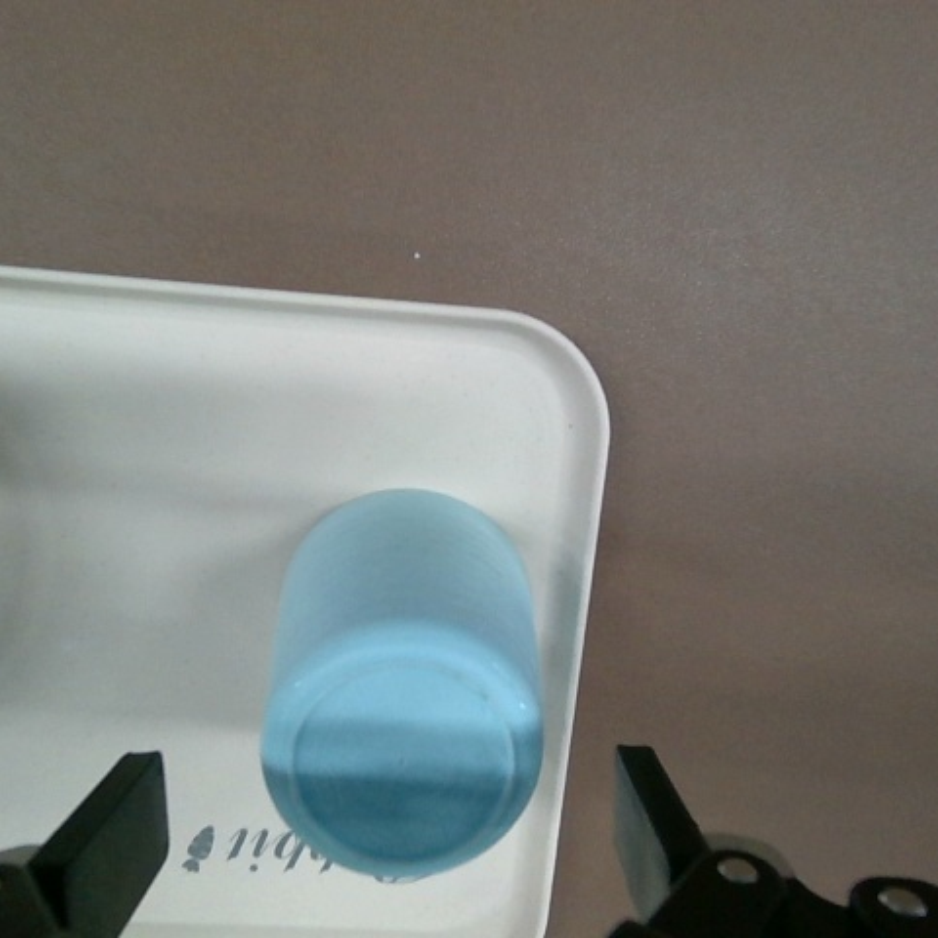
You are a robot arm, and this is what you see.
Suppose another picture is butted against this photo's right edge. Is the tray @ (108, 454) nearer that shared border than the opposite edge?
No
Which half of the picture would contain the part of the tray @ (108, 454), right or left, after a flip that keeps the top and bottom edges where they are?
Right
